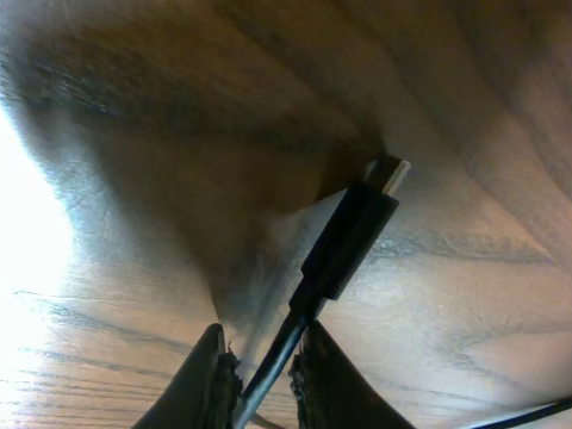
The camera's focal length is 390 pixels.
In terms of distance to the camera, which is greater: pixel (125, 384) or pixel (38, 293)?
A: pixel (125, 384)
B: pixel (38, 293)
Answer: A
Is the distance from the camera to pixel (148, 405) greater than the distance to pixel (292, 197)?
A: Yes
B: No
Answer: A
Guess how far pixel (275, 240) is from the lens.
A: 0.086m
B: 0.050m
Answer: A
